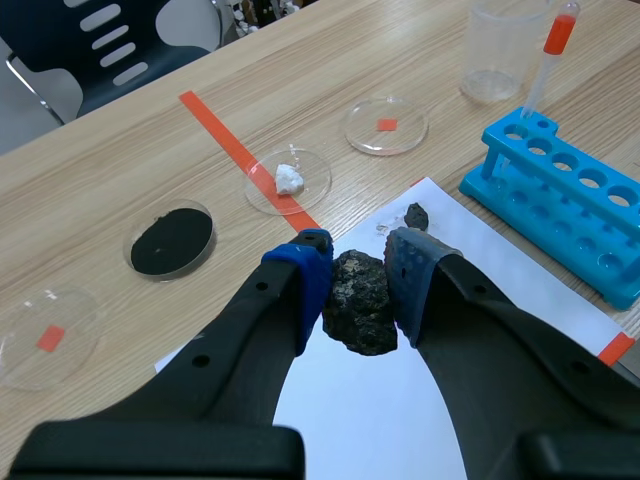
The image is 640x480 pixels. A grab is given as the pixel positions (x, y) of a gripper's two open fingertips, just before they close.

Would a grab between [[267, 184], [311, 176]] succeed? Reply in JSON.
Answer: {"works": true}

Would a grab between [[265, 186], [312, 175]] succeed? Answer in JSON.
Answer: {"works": true}

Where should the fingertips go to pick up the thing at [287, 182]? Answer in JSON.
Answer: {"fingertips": [[267, 184], [313, 179]]}

